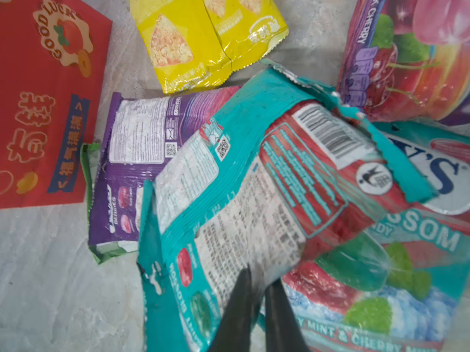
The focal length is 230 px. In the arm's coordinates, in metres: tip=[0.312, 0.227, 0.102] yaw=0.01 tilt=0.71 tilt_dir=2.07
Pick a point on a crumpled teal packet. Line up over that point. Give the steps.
Crumpled teal packet: pixel (248, 178)
Going straight down, the gripper lands at: (298, 238)
Error right in the image ≈ -0.006 m
Error up in the image ≈ 0.041 m
Image right, in the arm's axes = (cos(yaw), sin(yaw)) = (cos(0.01), sin(0.01)) = (1.000, 0.010)
Image up, in the arm's axes = (-sin(yaw), cos(yaw)) = (-0.010, 1.000)
Move = error right × image right + error up × image up = -0.006 × (1.000, 0.010) + 0.041 × (-0.010, 1.000) = (-0.006, 0.041) m
Goal = tip + move = (0.312, 0.227) + (-0.006, 0.041) = (0.306, 0.268) m
Distance to move = √((-0.006)² + 0.041²) = 0.041 m
Lined up before the move (within 0.02 m)? 0.041 ≥ 0.02, so no
